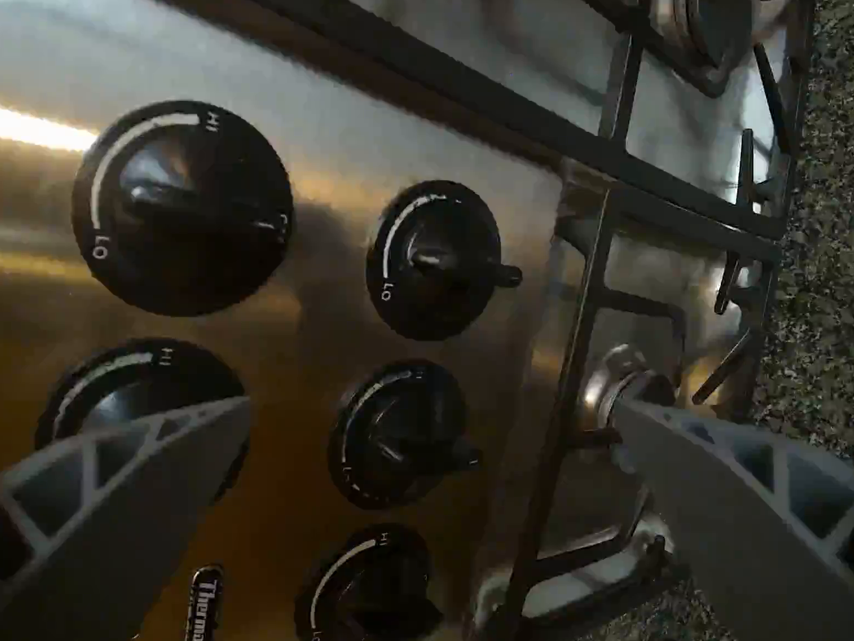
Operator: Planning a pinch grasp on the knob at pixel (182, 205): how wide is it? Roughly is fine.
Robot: 3 in.
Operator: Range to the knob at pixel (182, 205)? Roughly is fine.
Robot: 6 in.
